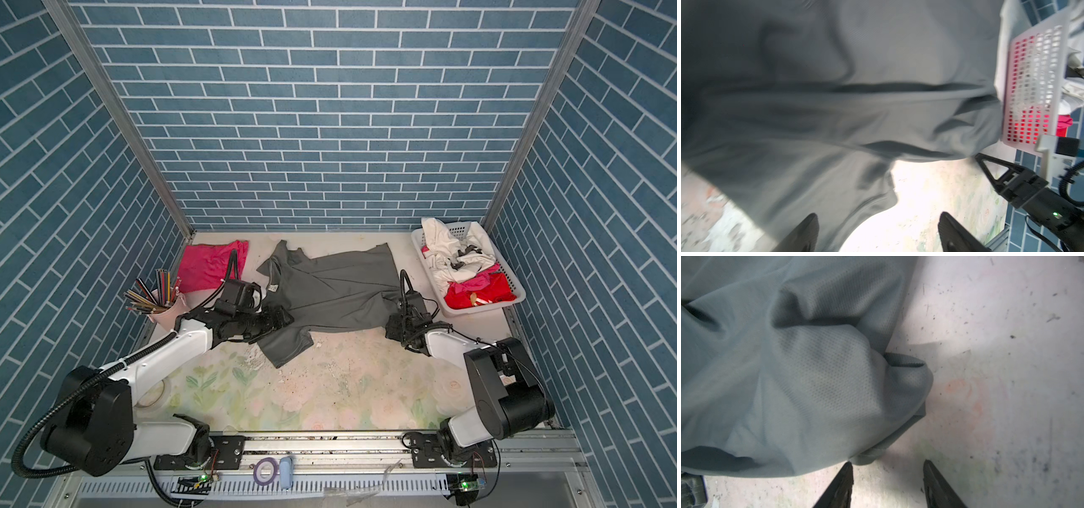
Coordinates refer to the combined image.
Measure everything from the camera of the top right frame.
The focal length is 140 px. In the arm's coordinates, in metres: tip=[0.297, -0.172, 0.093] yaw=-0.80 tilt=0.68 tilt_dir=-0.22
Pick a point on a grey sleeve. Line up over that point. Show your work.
Grey sleeve: at (811, 185)
Going straight down, the gripper lands at: (835, 177)
Error right in the picture ≈ -0.025 m
Error up in the picture ≈ -0.004 m
Picture right, in the arm's axes = (cos(yaw), sin(yaw)) = (cos(-0.80), sin(-0.80)) = (0.697, -0.717)
Picture up, in the arm's axes = (-sin(yaw), cos(yaw)) = (0.717, 0.697)
Move = error right × picture right + error up × picture up = -0.025 × (0.697, -0.717) + (-0.004) × (0.717, 0.697) = (-0.020, 0.015) m
Target = tip + move = (0.297, -0.172) + (-0.020, 0.015) = (0.277, -0.157) m
Length of the move = √((-0.020)² + 0.015²) = 0.025 m
Lined up before the move (within 0.02 m)? 0.025 ≥ 0.02, so no
